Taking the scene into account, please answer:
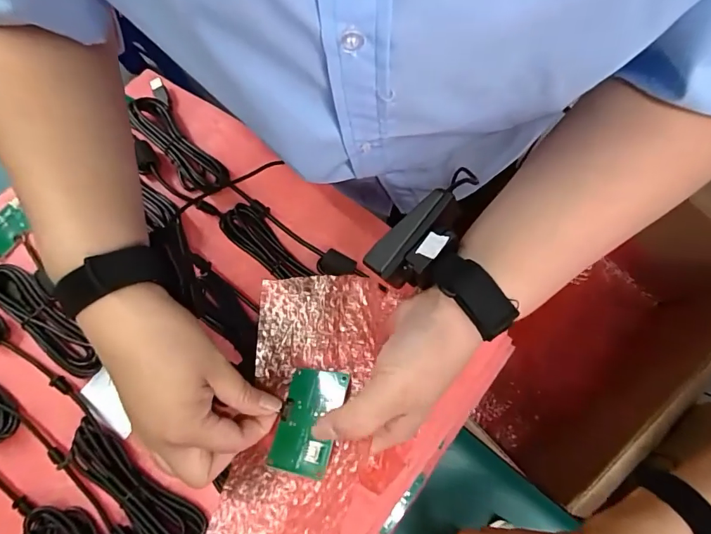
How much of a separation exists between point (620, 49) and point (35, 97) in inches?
12.69

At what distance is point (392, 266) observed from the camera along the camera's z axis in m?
0.283

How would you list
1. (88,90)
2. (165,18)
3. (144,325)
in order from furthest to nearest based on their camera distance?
(88,90) → (144,325) → (165,18)

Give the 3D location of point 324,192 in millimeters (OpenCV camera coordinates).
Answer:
(-30, -72, 428)

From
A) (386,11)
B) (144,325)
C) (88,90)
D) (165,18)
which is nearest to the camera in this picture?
(386,11)

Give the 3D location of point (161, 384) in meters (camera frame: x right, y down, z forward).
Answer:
(-0.113, 0.068, 0.248)

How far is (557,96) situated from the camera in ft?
0.827

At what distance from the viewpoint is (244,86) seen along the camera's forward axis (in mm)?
244

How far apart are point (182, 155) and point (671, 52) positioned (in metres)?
0.393

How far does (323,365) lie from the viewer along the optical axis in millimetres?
312

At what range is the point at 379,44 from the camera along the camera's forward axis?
0.197 meters

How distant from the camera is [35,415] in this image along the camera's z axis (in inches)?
14.28

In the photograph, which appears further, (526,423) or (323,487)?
(526,423)

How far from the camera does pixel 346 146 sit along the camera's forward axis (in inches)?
11.58

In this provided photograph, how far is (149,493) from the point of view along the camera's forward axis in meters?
0.347

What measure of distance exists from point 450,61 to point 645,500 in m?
0.346

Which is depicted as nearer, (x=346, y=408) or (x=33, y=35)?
(x=346, y=408)

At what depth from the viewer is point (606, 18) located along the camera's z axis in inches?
7.10

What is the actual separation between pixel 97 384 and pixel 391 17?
1.230 feet

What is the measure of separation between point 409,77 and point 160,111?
33.9 cm

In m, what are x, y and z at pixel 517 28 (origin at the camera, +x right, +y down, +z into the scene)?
(0.068, -0.100, 0.189)

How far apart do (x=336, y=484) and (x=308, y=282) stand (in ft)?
0.474

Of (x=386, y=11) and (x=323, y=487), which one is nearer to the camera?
(x=386, y=11)
